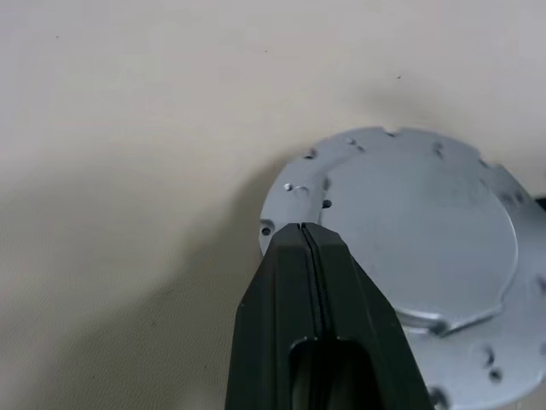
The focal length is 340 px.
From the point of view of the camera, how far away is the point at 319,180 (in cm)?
11.3

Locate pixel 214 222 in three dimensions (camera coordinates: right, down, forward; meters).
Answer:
(-0.023, 0.006, 0.134)

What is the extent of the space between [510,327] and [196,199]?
11.4 cm

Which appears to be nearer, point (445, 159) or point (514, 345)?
point (514, 345)

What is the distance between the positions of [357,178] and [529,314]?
0.06 m

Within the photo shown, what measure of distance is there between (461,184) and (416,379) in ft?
0.27

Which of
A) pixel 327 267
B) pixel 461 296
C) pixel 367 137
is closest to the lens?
pixel 327 267

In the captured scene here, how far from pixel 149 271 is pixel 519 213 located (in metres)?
0.13

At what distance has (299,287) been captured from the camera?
0.06 m

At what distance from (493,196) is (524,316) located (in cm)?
4.0

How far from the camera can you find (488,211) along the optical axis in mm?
108

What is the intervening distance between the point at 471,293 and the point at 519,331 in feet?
0.05

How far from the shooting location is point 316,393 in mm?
62

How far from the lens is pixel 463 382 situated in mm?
79

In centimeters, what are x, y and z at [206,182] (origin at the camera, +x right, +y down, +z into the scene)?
(-2.8, -1.1, 14.3)

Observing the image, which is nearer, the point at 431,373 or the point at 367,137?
the point at 431,373

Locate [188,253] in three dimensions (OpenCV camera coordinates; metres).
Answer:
(-0.031, 0.017, 0.126)

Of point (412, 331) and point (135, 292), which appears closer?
point (412, 331)

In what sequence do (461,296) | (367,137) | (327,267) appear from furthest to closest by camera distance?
(367,137)
(461,296)
(327,267)

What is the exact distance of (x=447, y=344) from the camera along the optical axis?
84mm

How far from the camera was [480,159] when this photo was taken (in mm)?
119

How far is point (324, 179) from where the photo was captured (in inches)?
4.44

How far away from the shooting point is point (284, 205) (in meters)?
0.11
